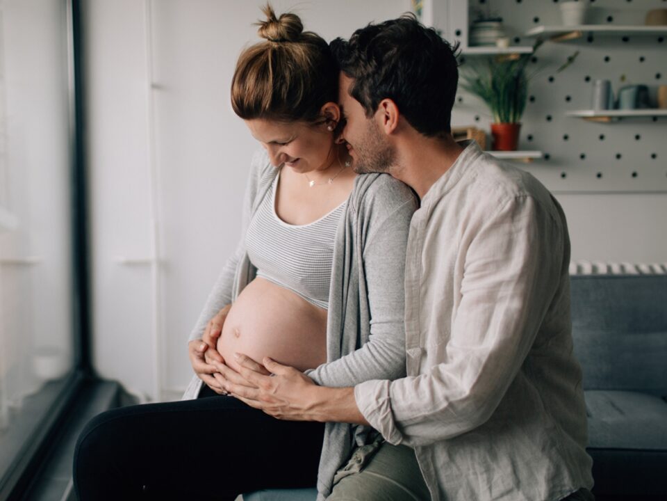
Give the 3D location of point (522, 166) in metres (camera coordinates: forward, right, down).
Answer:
(2.70, 0.75, -0.33)

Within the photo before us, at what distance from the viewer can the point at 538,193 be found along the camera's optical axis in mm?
1078

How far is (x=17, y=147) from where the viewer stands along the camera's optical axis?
6.30ft

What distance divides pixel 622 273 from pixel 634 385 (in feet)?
1.21

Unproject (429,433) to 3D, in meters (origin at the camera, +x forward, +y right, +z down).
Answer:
(1.10, 0.15, 0.30)

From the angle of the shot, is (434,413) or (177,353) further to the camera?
(177,353)

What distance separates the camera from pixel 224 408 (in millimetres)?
1271

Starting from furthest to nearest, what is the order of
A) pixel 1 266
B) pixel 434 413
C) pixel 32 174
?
pixel 32 174
pixel 1 266
pixel 434 413

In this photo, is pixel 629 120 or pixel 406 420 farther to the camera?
pixel 629 120

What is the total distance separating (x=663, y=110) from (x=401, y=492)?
6.62 ft

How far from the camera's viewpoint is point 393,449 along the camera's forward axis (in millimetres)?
1253

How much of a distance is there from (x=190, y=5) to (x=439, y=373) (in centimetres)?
203

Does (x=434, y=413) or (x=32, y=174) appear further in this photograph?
(x=32, y=174)

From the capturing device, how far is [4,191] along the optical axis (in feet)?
5.81

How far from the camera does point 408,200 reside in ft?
4.09

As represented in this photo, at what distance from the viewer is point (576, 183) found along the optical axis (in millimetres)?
2707

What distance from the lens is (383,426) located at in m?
1.10

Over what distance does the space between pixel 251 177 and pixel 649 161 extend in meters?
1.84

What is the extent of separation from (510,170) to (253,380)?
0.60m

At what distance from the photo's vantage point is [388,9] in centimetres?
267

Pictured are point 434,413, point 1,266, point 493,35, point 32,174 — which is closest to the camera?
point 434,413

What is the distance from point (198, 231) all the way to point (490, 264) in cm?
186

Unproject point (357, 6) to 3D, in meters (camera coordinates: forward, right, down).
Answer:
(2.64, 0.09, -0.95)
